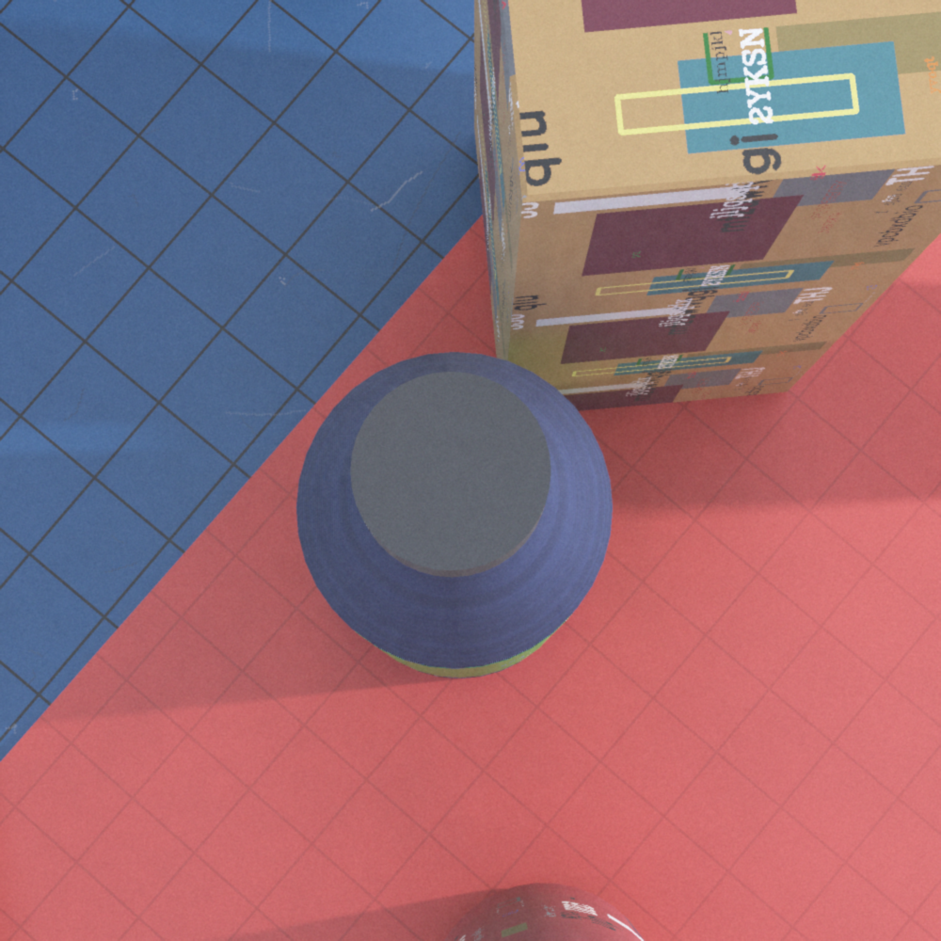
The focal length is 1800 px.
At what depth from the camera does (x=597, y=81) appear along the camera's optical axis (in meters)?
0.25

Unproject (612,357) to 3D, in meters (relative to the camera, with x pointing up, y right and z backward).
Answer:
(0.023, 0.029, -0.367)

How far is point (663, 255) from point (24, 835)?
22.3 cm

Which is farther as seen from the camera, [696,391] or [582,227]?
[696,391]

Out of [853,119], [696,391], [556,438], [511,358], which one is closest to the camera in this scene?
[853,119]

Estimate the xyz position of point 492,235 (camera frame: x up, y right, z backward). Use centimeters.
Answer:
(5.0, 0.5, -38.1)

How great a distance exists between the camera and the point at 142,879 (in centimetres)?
41.7

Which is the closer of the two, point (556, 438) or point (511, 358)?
point (556, 438)

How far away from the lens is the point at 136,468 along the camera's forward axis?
43.1 cm

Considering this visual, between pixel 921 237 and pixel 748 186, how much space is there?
5.2 centimetres

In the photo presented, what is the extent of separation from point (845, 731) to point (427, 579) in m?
0.17

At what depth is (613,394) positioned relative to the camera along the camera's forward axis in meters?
0.41

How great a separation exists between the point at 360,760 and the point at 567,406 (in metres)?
0.14

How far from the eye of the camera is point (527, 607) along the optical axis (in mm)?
302

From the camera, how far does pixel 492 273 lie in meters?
0.40

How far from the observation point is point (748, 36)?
251 mm

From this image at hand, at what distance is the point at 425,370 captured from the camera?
0.31 metres

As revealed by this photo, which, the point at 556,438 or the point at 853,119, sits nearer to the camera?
the point at 853,119

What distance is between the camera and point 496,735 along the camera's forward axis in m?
0.42

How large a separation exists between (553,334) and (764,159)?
0.312 ft

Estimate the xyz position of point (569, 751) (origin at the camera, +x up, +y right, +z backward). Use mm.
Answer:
(-66, 23, -421)

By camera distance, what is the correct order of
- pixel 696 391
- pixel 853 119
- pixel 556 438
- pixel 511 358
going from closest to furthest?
pixel 853 119
pixel 556 438
pixel 511 358
pixel 696 391

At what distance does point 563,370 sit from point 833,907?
5.64 inches
